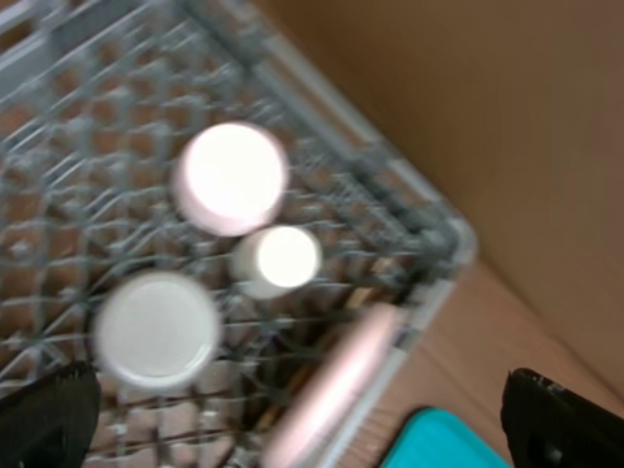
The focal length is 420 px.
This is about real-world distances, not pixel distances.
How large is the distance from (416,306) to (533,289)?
21.8cm

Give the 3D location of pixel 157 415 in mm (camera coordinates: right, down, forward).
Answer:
(-155, 182, 419)

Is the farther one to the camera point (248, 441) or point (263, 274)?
point (248, 441)

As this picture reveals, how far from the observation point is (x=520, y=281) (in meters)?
0.578

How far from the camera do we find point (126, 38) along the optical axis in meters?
0.475

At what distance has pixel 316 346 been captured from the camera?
18.93 inches

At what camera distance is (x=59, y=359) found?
15.46 inches

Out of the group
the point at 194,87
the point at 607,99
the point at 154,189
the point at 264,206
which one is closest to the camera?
the point at 607,99

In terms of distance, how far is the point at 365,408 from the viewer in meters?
0.394

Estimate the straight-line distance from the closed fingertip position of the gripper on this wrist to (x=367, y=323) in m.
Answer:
0.245

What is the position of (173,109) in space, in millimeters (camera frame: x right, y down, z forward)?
(-163, -146, 491)

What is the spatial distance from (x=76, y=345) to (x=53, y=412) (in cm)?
37.6

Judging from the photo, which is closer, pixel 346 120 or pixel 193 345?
pixel 193 345

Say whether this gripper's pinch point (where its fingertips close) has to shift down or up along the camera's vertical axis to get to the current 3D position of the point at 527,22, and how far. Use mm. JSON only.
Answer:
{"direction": "up", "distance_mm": 198}

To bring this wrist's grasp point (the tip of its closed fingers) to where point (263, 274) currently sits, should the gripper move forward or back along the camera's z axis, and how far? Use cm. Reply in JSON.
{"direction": "forward", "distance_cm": 28.7}

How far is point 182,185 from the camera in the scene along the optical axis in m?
0.408

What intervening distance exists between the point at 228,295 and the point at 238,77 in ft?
0.869

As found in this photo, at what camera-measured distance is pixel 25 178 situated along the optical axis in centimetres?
42.0

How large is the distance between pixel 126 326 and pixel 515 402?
1.068 feet

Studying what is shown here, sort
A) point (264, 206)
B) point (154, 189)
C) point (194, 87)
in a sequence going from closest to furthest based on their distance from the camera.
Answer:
point (264, 206)
point (154, 189)
point (194, 87)

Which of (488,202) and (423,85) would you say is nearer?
(423,85)

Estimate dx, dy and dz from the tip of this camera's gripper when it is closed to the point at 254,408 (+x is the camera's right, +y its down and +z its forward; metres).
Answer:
(-0.059, 0.154, 0.355)

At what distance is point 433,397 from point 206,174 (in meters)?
0.392

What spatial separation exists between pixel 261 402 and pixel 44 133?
1.201ft

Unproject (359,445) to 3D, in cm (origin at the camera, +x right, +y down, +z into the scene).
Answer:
(5.5, 24.6, 49.1)

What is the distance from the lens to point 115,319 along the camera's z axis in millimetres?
345

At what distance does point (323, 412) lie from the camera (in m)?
0.297
